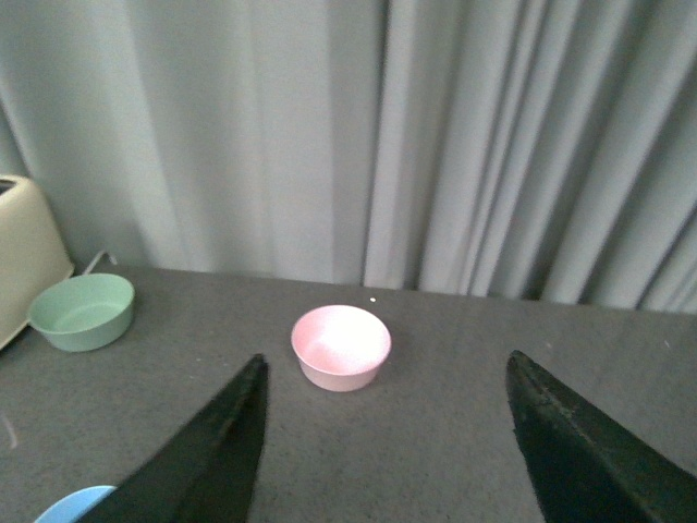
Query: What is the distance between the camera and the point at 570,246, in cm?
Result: 64.8 centimeters.
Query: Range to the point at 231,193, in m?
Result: 0.634 meters.
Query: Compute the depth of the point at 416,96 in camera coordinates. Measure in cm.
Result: 51.4 centimeters.
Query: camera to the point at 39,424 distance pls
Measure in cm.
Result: 45.1 centimeters.
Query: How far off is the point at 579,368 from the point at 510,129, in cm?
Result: 32.4 centimeters.
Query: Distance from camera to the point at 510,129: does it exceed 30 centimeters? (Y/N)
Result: Y.
